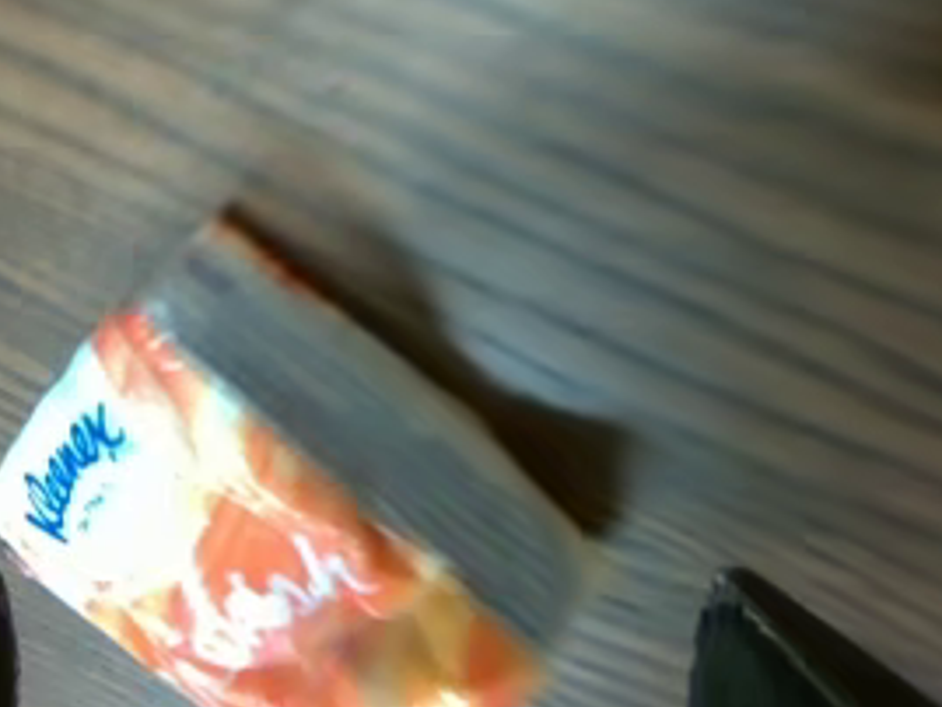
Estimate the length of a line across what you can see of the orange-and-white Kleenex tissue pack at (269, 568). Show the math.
True size ≈ 5.2 cm
Endpoints: (177, 686), (420, 378)
Apparent size = √((420 − 177)² + (686 − 378)²) = 392 px
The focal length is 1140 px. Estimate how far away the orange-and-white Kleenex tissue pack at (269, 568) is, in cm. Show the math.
Depth = focal length × true size ÷ apparent size = 1140 × 5.2 ÷ 392 = 15.1 cm
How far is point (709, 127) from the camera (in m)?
0.14
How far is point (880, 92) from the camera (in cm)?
12.8
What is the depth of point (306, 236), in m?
0.16
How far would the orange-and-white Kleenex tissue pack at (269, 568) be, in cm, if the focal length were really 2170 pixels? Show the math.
Depth = focal length × true size ÷ apparent size = 2170 × 5.2 ÷ 392 = 28.8 cm
